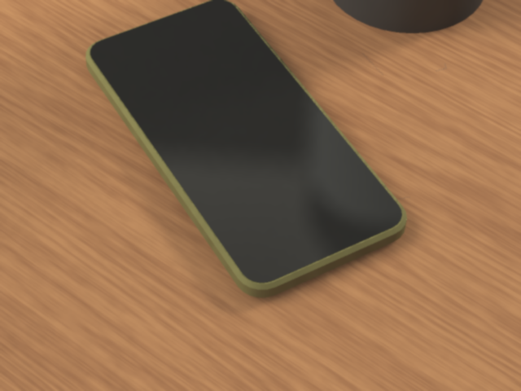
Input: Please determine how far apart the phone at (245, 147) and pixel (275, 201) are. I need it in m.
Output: 0.031 meters
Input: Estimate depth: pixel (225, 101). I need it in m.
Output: 0.586 meters
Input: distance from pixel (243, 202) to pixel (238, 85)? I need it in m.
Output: 0.065 meters
